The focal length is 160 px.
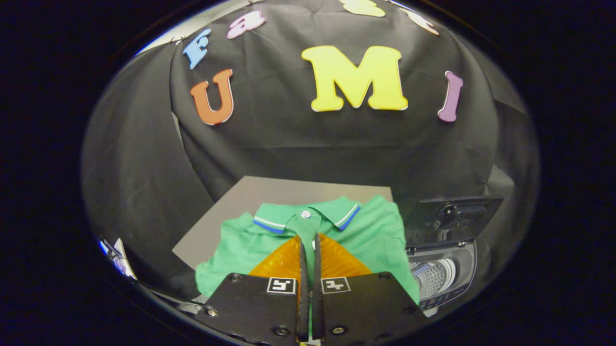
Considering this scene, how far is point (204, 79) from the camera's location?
1.611 feet

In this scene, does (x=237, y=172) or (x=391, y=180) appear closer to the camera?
(x=391, y=180)

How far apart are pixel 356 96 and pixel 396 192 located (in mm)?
609

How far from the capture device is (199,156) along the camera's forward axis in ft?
2.667

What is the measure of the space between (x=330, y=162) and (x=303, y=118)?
0.256 metres

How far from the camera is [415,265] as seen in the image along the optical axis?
0.348 metres

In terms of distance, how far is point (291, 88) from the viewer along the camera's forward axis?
503mm

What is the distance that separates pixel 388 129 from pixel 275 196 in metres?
0.523

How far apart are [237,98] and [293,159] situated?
436mm

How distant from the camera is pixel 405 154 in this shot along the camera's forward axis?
620mm

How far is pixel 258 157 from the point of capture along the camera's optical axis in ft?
2.448

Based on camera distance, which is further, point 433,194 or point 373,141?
point 433,194

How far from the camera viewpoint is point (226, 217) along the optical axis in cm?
25.8

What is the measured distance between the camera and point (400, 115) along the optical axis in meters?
0.498

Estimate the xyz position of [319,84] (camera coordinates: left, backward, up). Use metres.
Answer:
(-0.027, -0.470, 0.376)

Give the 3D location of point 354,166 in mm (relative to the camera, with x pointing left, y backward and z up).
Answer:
(-193, -695, 48)

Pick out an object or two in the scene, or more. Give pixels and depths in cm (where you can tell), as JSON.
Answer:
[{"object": "grey table", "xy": [241, 201], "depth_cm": 31.2}, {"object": "green polo shirt", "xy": [369, 240]}, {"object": "small toy washing machine", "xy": [440, 276]}]

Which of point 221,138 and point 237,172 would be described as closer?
point 221,138
